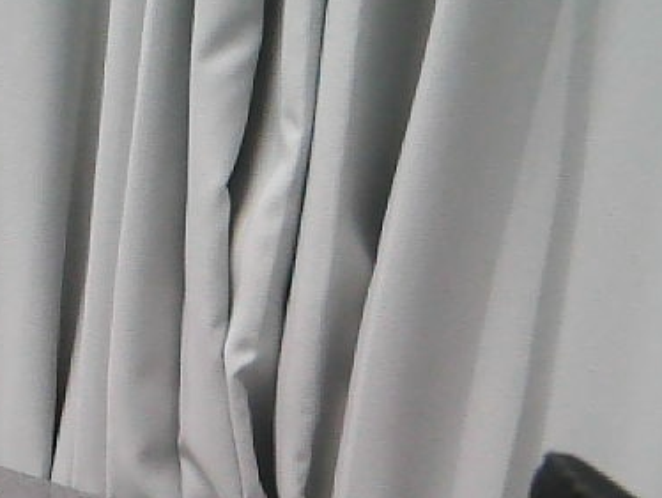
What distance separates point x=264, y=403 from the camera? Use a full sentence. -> As far as I can tell, point x=264, y=403 is 602 mm from the camera.
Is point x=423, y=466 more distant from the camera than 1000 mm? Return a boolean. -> false
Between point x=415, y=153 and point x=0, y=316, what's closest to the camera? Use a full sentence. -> Between point x=415, y=153 and point x=0, y=316, the one that comes first in depth is point x=415, y=153.
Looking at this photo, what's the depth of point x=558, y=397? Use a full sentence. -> In camera coordinates, point x=558, y=397 has a depth of 592 mm.
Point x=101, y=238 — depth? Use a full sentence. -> The camera sees point x=101, y=238 at a depth of 635 mm.
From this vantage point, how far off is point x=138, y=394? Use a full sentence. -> The camera's distance to point x=138, y=394 comes out to 635 mm.
